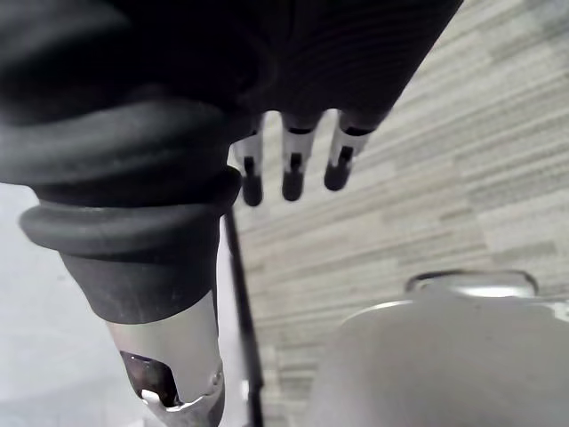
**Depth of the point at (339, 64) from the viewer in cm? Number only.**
6.4

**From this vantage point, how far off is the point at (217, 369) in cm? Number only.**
9.2

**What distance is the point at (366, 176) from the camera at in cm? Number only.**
60.4

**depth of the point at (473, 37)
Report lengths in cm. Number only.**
53.2

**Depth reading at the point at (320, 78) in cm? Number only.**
6.8

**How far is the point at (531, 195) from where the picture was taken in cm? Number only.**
45.1

